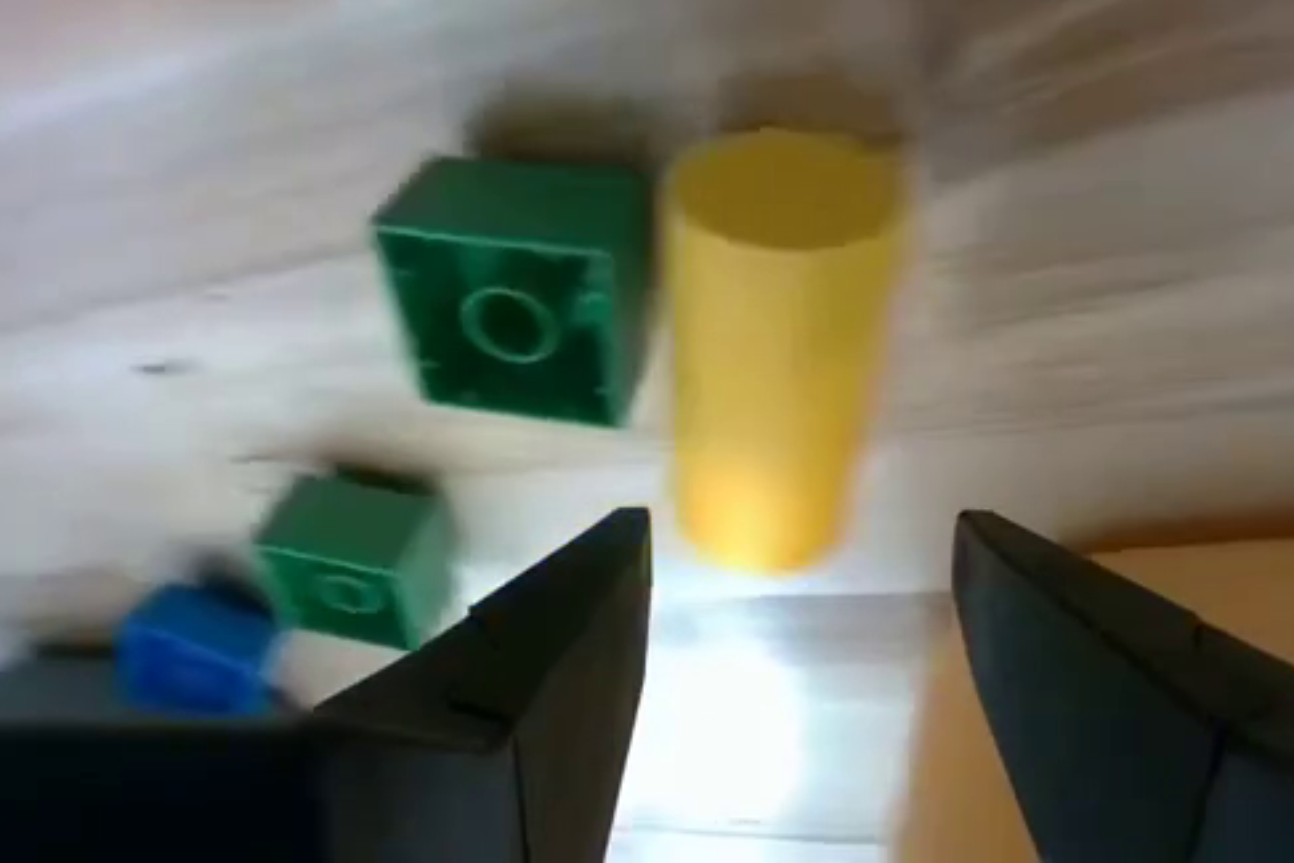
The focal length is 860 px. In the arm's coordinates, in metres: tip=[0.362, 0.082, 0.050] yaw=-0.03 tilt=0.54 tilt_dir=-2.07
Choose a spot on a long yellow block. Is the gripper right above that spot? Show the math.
Long yellow block: pixel (771, 335)
Where the gripper would land: (826, 448)
Offset right in the image ~ -0.009 m
Offset up in the image ~ 0.020 m
Image right, in the arm's axes = (cos(yaw), sin(yaw)) = (cos(-0.03), sin(-0.03)) = (1.000, -0.030)
Image up, in the arm's axes = (-sin(yaw), cos(yaw)) = (0.030, 1.000)
Move = offset right * image right + offset up * image up = -0.009 * (1.000, -0.030) + 0.020 * (0.030, 1.000) = (-0.008, 0.020) m
Target = tip + move = (0.362, 0.082) + (-0.008, 0.020) = (0.354, 0.102) m
Length of the move = sqrt((-0.008)**2 + 0.020**2) = 0.022 m
Lined up (within 0.02 m)? 0.022 >= 0.02, so no
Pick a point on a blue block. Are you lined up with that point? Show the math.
Blue block: pixel (195, 643)
Where the gripper would land: (826, 448)
Offset right in the image ~ -0.149 m
Offset up in the image ~ -0.105 m
Image right, in the arm's axes = (cos(yaw), sin(yaw)) = (cos(-0.03), sin(-0.03)) = (1.000, -0.030)
Image up, in the arm's axes = (-sin(yaw), cos(yaw)) = (0.030, 1.000)
Move = offset right * image right + offset up * image up = -0.149 * (1.000, -0.030) + (-0.105) * (0.030, 1.000) = (-0.152, -0.101) m
Target = tip + move = (0.362, 0.082) + (-0.152, -0.101) = (0.210, -0.019) m
Length of the move = sqrt((-0.152)**2 + (-0.101)**2) = 0.182 m
Lined up (within 0.02 m)? 0.182 >= 0.02, so no
